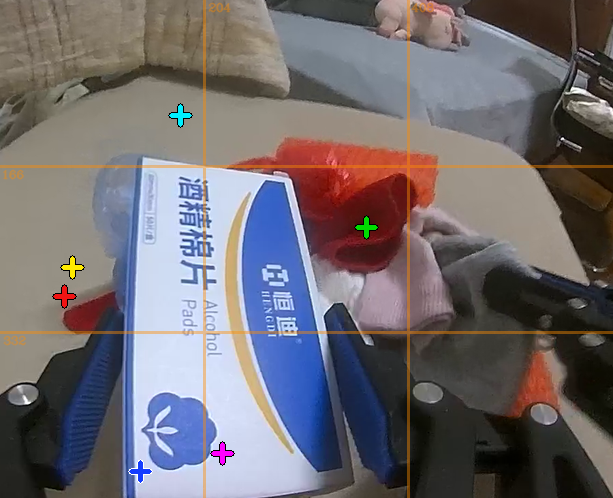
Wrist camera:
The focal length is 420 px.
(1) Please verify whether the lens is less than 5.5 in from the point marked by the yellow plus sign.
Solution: no
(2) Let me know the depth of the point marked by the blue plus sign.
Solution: about 2.9 in
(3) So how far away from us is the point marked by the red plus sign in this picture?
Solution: about 8.5 in
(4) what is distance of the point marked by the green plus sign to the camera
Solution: about 8.8 in
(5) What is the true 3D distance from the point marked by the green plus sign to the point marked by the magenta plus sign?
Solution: about 6.2 in
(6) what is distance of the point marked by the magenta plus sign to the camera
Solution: about 3.3 in
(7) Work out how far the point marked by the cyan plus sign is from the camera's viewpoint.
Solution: about 16.2 in
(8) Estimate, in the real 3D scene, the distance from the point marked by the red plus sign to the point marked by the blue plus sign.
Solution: about 7.1 in
